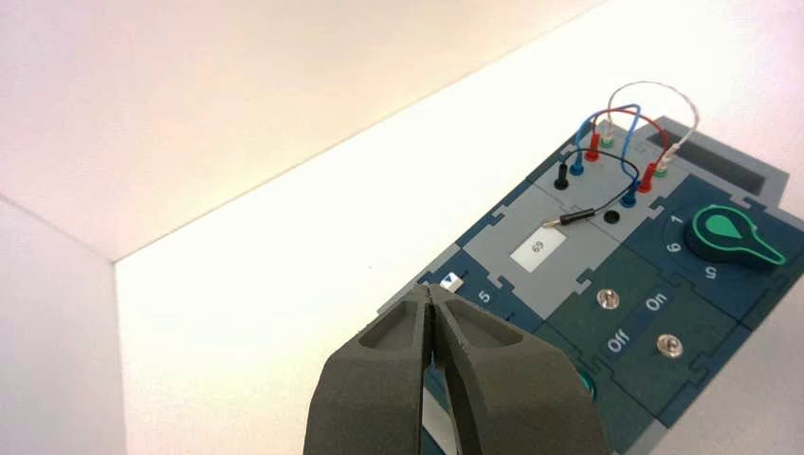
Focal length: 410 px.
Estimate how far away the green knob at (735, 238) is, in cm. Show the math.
Actual span ≈ 4.2 cm
Endpoints: (732, 262), (740, 211)
Apparent span = sqrt((740 - 732)^2 + (262 - 211)^2) = 52 px
Distance from the camera = focal length * actual span / apparent span = 410 * 4.2 / 52 = 33.1 cm
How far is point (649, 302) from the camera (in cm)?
32.6
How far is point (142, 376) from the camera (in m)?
0.497
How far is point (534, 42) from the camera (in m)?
0.636
